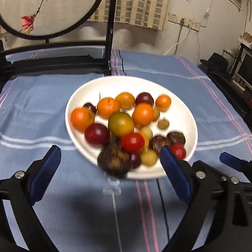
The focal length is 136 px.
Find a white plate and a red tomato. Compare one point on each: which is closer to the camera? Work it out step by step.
White plate: pixel (182, 106), depth ≈ 28.0 cm
Red tomato: pixel (132, 142), depth ≈ 15.9 cm
Depths: 15.9 < 28.0
Closer to the camera: red tomato
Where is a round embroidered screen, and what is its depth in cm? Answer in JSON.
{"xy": [50, 0], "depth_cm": 23.0}
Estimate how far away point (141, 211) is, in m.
0.147
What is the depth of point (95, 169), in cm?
19.1
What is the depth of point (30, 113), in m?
0.261
